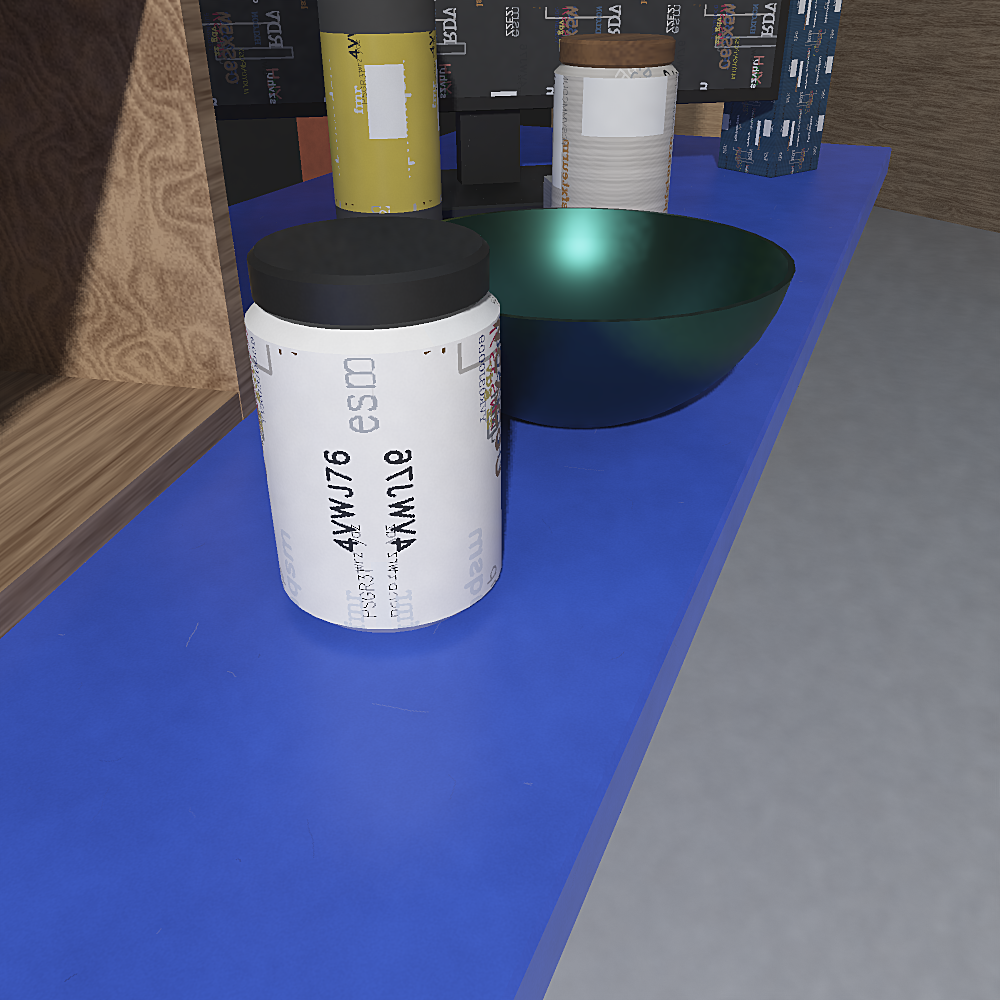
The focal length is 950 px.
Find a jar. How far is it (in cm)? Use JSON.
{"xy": [379, 416], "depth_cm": 26.4}
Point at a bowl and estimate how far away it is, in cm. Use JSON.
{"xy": [622, 284], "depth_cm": 52.6}
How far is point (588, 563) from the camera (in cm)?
34.3
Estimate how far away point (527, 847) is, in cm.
23.3
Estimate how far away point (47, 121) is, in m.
0.401
